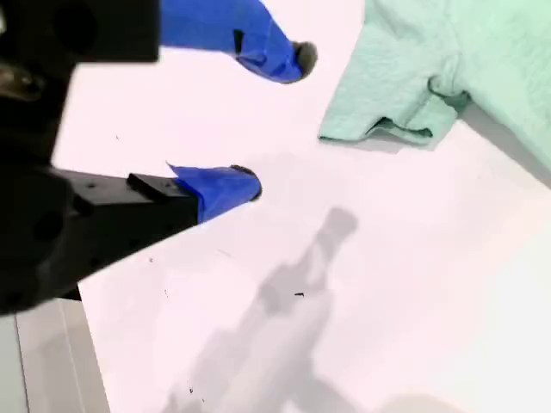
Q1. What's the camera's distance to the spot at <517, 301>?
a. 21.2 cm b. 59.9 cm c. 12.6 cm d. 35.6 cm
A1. c. 12.6 cm

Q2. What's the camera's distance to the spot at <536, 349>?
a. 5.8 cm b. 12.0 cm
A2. b. 12.0 cm

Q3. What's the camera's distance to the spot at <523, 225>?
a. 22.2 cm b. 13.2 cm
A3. b. 13.2 cm

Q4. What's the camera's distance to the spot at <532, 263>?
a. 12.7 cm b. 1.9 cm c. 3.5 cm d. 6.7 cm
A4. a. 12.7 cm

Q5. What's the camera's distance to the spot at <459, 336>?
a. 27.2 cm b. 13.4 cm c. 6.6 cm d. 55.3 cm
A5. b. 13.4 cm

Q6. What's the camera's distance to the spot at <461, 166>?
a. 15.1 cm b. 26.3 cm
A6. a. 15.1 cm

